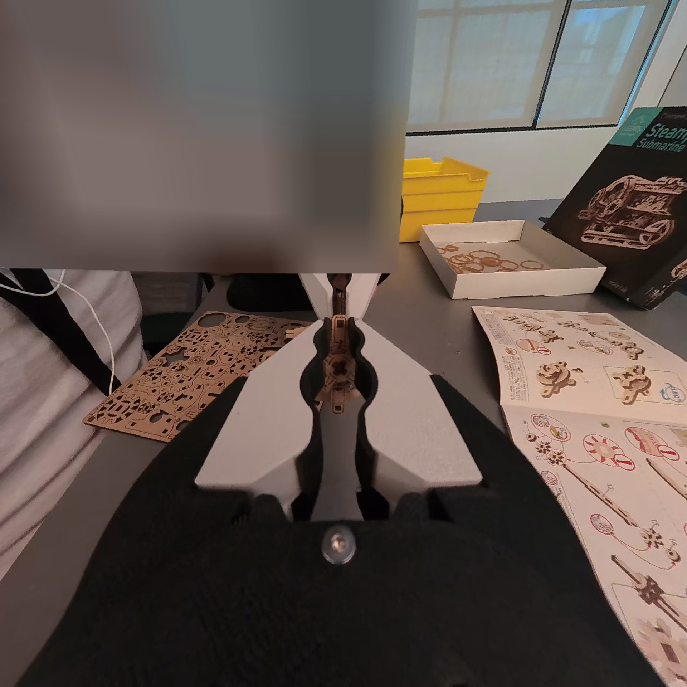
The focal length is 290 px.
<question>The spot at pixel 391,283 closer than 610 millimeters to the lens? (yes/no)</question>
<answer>Yes</answer>
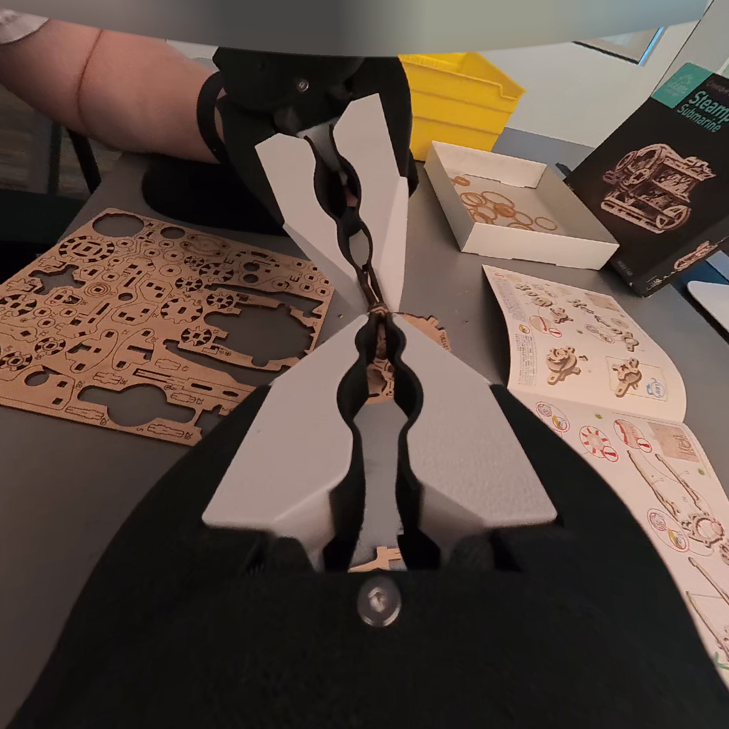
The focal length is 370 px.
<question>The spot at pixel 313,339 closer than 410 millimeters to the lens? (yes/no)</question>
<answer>Yes</answer>
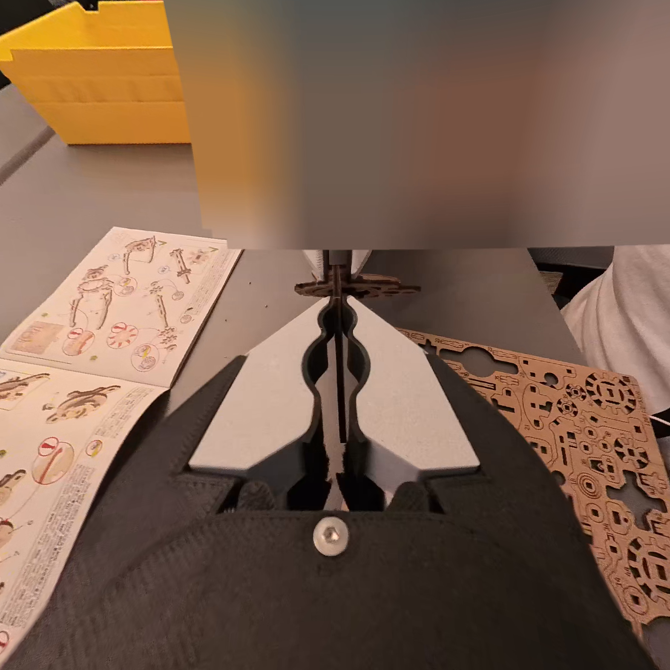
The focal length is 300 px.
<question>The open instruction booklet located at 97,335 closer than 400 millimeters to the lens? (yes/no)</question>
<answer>Yes</answer>
